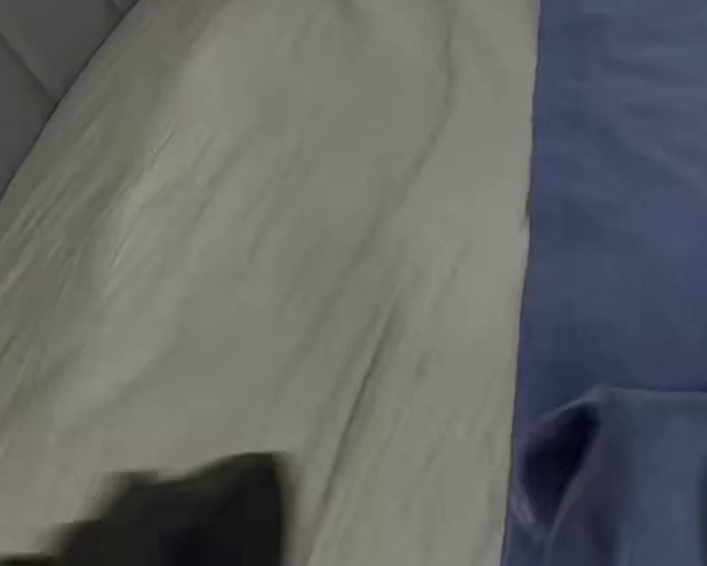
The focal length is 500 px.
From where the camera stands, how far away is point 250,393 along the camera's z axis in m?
0.216

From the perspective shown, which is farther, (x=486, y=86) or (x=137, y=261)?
(x=137, y=261)

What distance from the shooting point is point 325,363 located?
0.208 metres

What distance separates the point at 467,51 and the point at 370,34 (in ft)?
0.242

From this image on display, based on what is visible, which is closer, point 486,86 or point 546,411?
point 546,411

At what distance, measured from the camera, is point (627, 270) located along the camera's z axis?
0.171 metres

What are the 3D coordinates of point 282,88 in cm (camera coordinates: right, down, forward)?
(-5.0, -12.1, 30.7)

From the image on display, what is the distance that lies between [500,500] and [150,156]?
303 millimetres

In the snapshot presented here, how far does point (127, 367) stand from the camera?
0.253m

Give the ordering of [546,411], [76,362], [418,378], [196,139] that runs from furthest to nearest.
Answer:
[196,139] > [76,362] > [418,378] > [546,411]

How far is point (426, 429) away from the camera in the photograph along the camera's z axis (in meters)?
0.179

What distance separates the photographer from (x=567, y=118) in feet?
0.698

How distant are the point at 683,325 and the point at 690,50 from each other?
0.525 ft

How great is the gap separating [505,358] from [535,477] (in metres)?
0.045

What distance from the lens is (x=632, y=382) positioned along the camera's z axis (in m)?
0.154

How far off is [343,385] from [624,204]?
13.7cm

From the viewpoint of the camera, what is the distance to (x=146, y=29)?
0.463 m

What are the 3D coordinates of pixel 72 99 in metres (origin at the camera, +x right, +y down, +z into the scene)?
(-0.301, -0.174, 0.458)

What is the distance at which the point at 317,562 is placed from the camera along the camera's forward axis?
0.173m

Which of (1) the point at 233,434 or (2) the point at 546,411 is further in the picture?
(1) the point at 233,434

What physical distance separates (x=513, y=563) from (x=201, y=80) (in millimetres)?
359

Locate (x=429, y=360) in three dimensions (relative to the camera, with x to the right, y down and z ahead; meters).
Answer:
(0.028, 0.030, 0.190)

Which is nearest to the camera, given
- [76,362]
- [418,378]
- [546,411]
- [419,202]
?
[546,411]
